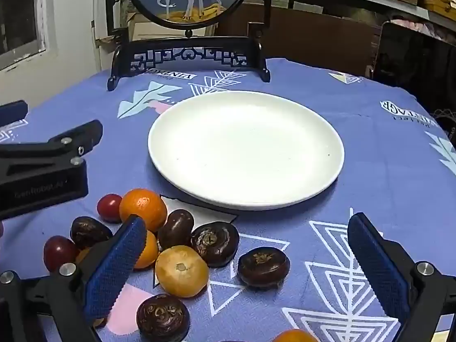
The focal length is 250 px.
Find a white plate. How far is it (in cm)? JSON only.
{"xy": [233, 149], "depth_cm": 34.4}
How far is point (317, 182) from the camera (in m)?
0.28
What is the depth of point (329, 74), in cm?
68.2
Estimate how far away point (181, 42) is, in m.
0.57
